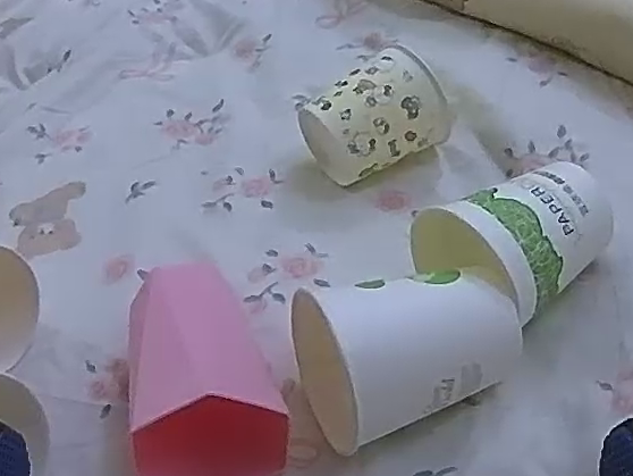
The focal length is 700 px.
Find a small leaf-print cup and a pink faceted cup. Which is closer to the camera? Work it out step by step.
Small leaf-print cup: at (377, 114), depth ≈ 39.5 cm
Pink faceted cup: at (201, 386), depth ≈ 25.0 cm
Depths: 25.0 < 39.5
Closer to the camera: pink faceted cup
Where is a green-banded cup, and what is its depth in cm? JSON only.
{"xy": [518, 239], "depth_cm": 29.2}
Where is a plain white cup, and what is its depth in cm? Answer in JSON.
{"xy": [411, 369], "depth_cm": 26.0}
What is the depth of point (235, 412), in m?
0.255
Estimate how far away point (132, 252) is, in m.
0.394
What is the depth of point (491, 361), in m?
0.279
